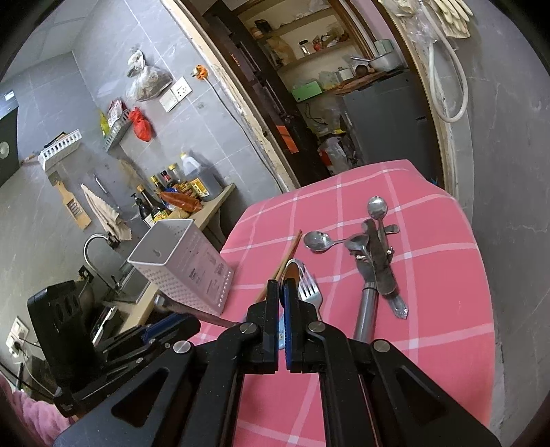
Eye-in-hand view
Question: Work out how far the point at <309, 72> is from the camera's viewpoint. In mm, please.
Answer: Depth: 1556 millimeters.

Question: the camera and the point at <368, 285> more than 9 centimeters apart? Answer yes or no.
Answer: yes

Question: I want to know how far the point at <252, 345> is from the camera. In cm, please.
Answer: Roughly 7.4 centimeters.

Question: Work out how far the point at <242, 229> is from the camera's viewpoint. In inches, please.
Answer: The camera is 20.3 inches from the point at <242, 229>.

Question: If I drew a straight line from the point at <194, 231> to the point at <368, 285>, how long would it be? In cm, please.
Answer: 28.1 centimeters

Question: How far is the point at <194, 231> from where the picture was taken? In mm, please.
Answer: Somewhere near 343 millimeters.

